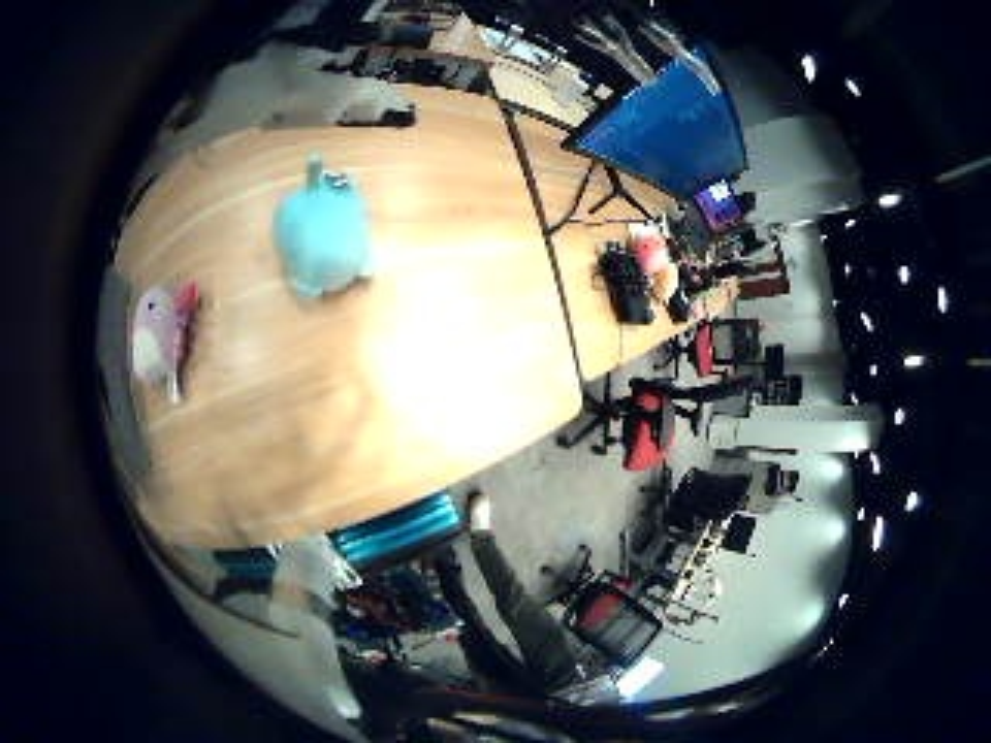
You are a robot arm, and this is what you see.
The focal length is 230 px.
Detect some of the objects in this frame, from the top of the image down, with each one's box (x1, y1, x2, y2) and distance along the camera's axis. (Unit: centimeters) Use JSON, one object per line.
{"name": "pink plush toy", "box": [629, 223, 669, 276], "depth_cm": 59.5}
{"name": "black electronic device", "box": [598, 241, 653, 325], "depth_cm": 54.3}
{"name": "black electronic device", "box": [666, 288, 691, 322], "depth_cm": 73.7}
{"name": "red office chair", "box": [657, 322, 715, 378], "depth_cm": 163.9}
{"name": "red office chair", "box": [622, 384, 675, 471], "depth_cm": 87.0}

